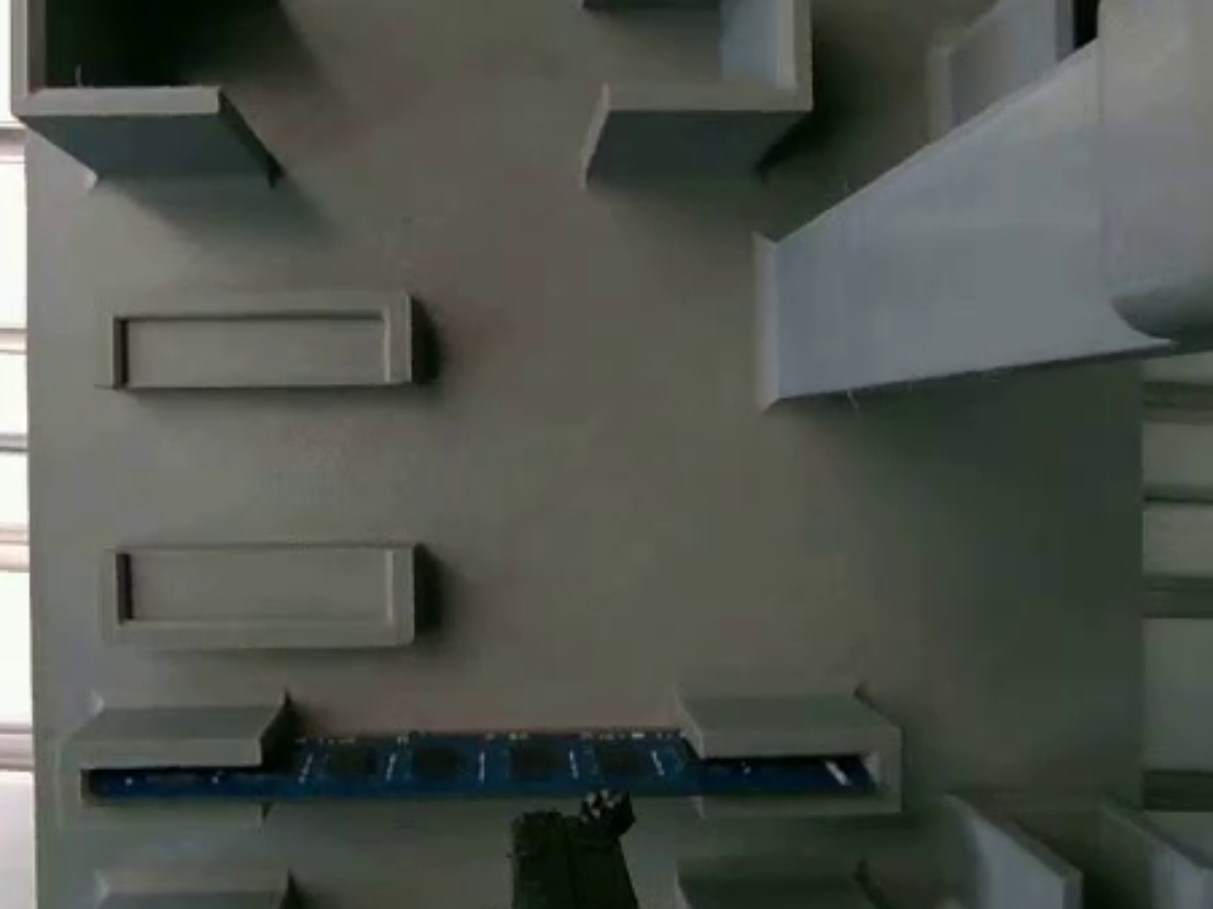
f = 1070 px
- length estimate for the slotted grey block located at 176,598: 56 millimeters
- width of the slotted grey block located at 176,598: 18 millimeters
